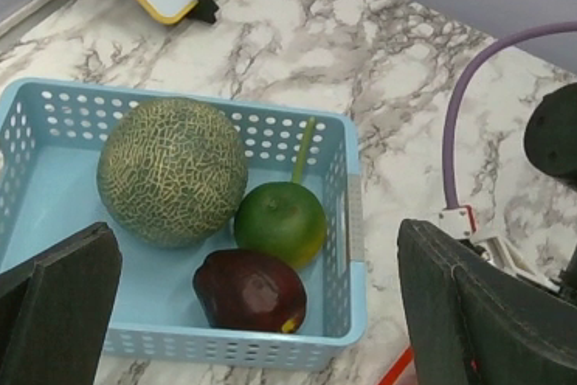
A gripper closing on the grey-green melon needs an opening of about 0.111 m.
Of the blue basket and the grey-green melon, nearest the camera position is the grey-green melon.
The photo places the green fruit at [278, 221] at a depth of 0.486 m.
